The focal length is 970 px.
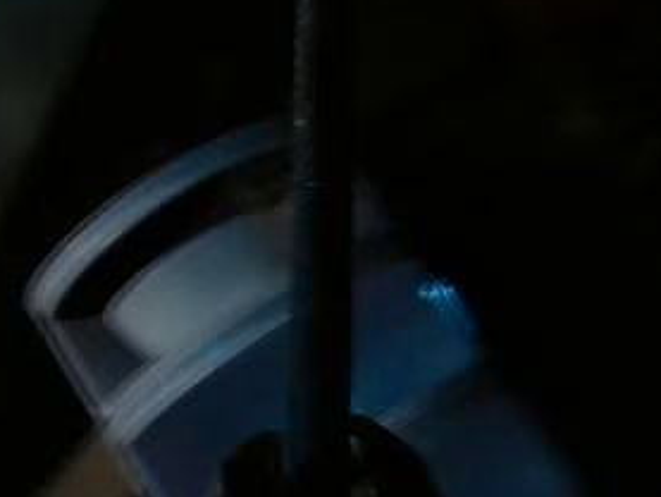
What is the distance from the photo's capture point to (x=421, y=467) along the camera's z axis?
0.091 m

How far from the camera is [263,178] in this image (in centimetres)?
63.1

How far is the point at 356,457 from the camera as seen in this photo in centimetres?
9.0

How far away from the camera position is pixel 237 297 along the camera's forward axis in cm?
59.5

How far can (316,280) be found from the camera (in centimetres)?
10.1

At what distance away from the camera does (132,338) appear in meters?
0.624

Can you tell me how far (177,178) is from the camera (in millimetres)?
598

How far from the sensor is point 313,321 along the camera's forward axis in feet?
0.330

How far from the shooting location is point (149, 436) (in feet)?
1.948
